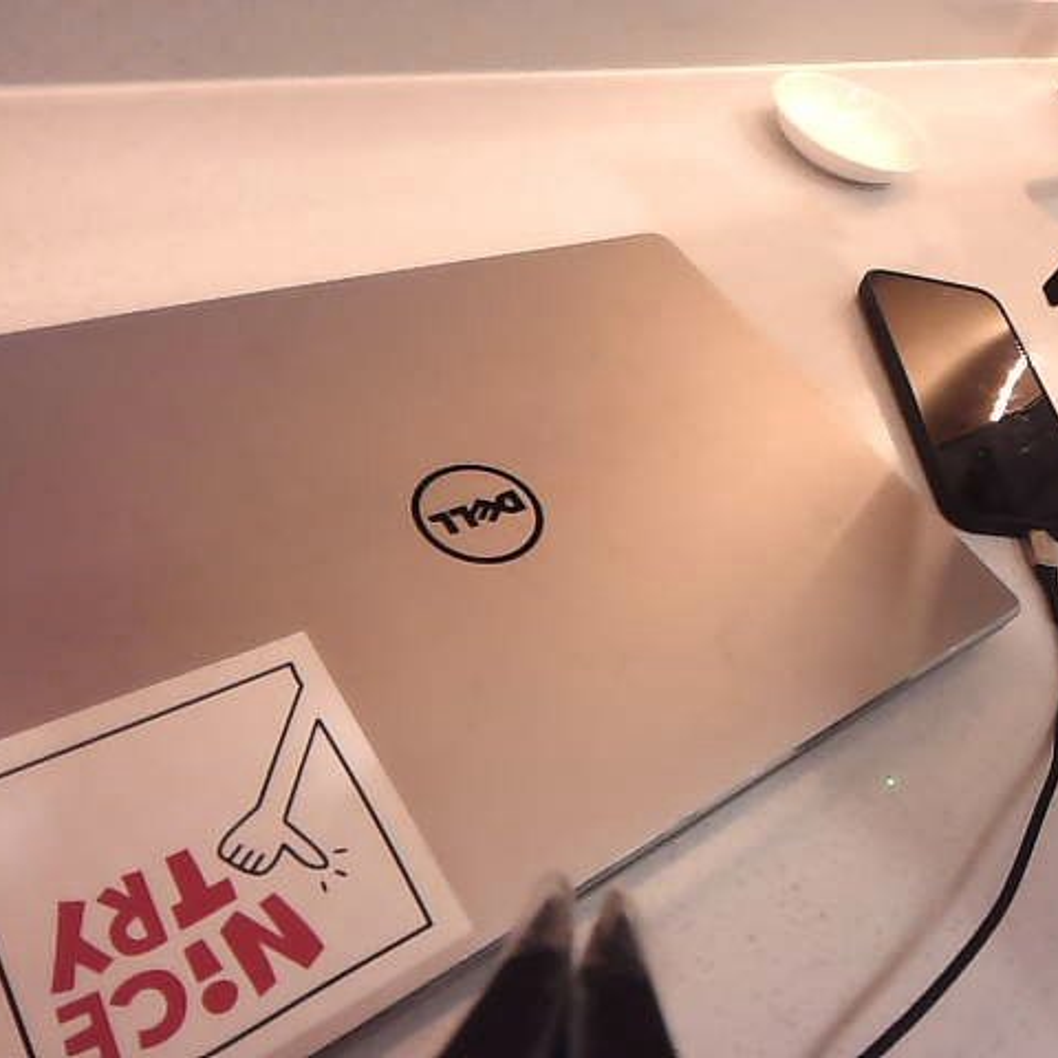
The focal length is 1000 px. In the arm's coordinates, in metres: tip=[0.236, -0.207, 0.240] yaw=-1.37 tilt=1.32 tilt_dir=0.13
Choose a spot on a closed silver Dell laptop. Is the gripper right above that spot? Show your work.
Closed silver Dell laptop: at (444, 530)
Going straight down, the gripper lands: below the image
Offset right in the image ≈ -0.029 m
Offset up in the image ≈ 0.173 m
Image right, in the arm's axes = (cos(yaw), sin(yaw)) = (cos(-1.37), sin(-1.37)) = (0.199, -0.980)
Image up, in the arm's axes = (-sin(yaw), cos(yaw)) = (0.980, 0.199)
Move = offset right × image right + offset up × image up = -0.029 × (0.199, -0.980) + 0.173 × (0.980, 0.199) = (0.164, 0.063) m
Goal = tip + move = (0.236, -0.207) + (0.164, 0.063) = (0.400, -0.144) m
Length of the move = √(0.164² + 0.063²) = 0.176 m
Lined up (within 0.02 m)? 0.176 ≥ 0.02, so no
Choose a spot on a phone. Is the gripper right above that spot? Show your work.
Phone: at (984, 408)
Going straight down, the gripper lands: below the image
Offset right in the image ≈ 0.189 m
Offset up in the image ≈ 0.327 m
Image right, in the arm's axes = (cos(yaw), sin(yaw)) = (cos(-1.37), sin(-1.37)) = (0.199, -0.980)
Image up, in the arm's axes = (-sin(yaw), cos(yaw)) = (0.980, 0.199)
Move = offset right × image right + offset up × image up = 0.189 × (0.199, -0.980) + 0.327 × (0.980, 0.199) = (0.358, -0.120) m
Goal = tip + move = (0.236, -0.207) + (0.358, -0.120) = (0.594, -0.327) m
Length of the move = √(0.358² + (-0.120)²) = 0.378 m
Lined up (within 0.02 m)? 0.378 ≥ 0.02, so no
